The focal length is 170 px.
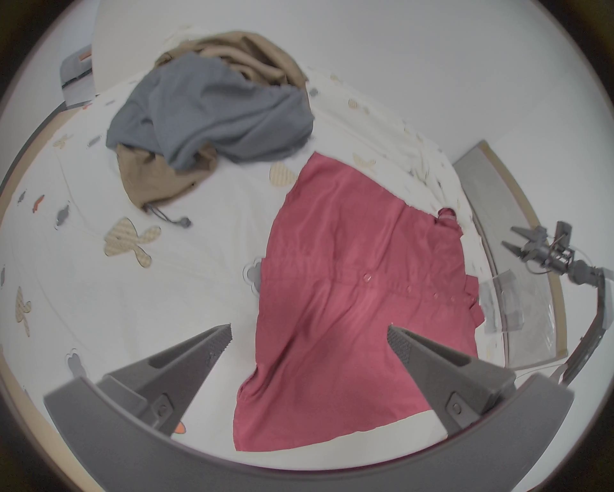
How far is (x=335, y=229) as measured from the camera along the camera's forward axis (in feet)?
0.816

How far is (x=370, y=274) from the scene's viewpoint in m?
0.250

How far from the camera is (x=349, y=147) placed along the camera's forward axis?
1.362ft

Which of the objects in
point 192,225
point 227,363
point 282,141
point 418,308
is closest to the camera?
point 227,363

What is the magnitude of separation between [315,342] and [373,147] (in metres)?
0.588

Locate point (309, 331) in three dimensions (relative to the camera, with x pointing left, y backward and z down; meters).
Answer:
(-0.003, -0.178, 0.098)

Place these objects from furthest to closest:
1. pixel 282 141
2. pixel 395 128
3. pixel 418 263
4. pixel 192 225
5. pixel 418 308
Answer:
pixel 395 128 → pixel 418 263 → pixel 418 308 → pixel 282 141 → pixel 192 225

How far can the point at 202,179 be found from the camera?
0.204m

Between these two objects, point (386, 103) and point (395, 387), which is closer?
point (395, 387)

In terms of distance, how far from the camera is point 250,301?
0.568 ft

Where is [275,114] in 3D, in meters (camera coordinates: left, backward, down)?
(0.047, -0.204, -0.197)

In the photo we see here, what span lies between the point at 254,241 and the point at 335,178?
0.204m

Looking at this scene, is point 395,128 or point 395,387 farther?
point 395,128

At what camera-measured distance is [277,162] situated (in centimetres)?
27.6

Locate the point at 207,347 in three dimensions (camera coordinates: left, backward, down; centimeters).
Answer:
(4.8, -6.4, 4.8)

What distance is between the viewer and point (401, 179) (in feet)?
1.553

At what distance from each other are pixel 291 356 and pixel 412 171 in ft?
2.266

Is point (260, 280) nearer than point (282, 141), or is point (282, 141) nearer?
point (260, 280)

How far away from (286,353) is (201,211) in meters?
0.200

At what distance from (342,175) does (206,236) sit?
275 mm

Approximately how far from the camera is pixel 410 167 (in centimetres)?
52.1

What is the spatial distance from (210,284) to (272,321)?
0.079 metres

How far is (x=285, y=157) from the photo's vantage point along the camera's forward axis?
0.285 m
